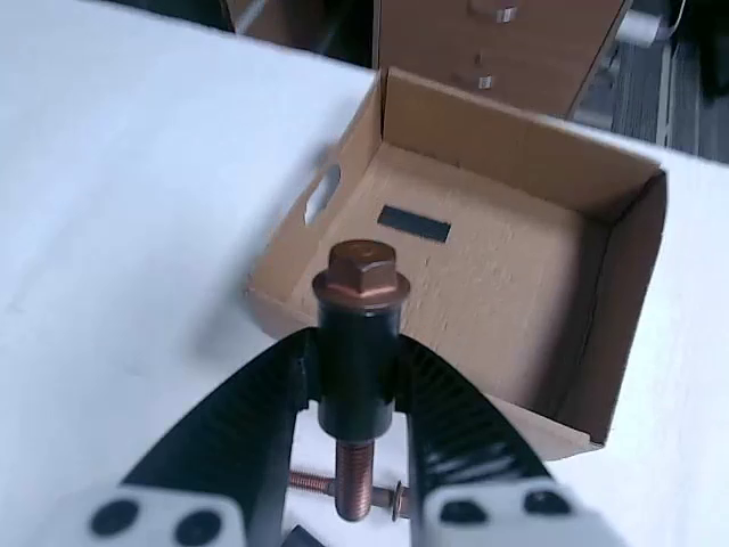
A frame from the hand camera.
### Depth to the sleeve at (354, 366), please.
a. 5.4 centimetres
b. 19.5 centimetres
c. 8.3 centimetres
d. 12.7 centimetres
d. 12.7 centimetres

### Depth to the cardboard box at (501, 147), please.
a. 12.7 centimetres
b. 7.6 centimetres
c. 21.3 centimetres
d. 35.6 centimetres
d. 35.6 centimetres

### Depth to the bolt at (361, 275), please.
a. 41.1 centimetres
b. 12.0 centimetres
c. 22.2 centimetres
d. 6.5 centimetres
b. 12.0 centimetres

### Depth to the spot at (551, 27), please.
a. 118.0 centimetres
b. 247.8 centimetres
a. 118.0 centimetres

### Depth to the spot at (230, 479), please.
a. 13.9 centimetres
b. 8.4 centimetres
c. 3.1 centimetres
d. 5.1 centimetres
b. 8.4 centimetres

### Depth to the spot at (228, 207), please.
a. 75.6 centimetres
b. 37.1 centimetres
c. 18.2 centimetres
b. 37.1 centimetres

